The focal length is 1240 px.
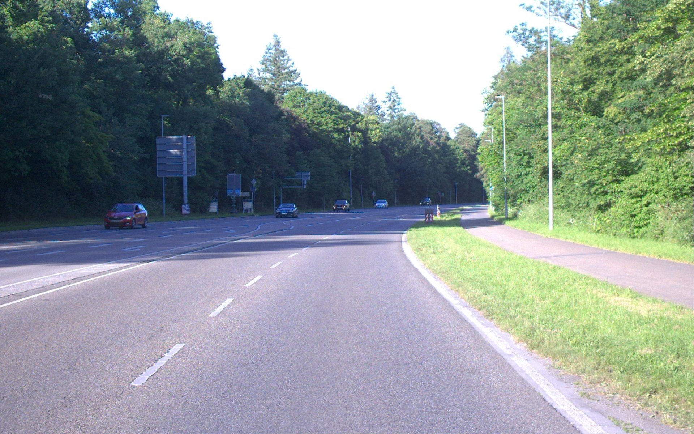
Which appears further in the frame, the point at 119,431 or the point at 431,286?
the point at 431,286

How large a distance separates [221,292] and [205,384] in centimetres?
1028

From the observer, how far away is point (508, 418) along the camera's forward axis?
28.7 feet

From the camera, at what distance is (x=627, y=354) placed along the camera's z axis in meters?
12.0

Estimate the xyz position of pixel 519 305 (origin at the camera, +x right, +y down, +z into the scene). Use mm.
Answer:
(2518, 1324, 17864)

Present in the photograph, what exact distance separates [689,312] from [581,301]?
2.23 metres

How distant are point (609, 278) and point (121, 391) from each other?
54.6 feet

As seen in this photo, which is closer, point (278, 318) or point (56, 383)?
point (56, 383)

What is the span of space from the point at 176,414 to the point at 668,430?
340 cm

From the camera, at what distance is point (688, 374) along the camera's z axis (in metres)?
10.9

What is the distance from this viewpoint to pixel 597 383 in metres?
10.4

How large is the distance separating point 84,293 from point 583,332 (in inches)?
354

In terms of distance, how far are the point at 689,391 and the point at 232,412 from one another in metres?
3.64

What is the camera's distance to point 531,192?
7928 centimetres

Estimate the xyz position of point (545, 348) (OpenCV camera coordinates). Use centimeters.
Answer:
(201, 135, 1241)

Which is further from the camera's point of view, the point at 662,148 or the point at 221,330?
the point at 662,148

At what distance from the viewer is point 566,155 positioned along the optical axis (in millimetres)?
54237

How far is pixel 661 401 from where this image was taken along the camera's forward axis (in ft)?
31.1

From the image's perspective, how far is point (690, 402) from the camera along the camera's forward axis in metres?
9.27

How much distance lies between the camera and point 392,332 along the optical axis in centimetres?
1434

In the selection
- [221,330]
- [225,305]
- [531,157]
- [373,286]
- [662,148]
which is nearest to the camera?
[221,330]

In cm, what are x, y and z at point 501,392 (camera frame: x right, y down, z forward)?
(127, 145, 1002)

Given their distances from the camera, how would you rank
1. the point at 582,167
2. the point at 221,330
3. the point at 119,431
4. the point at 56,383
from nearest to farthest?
the point at 119,431 → the point at 56,383 → the point at 221,330 → the point at 582,167
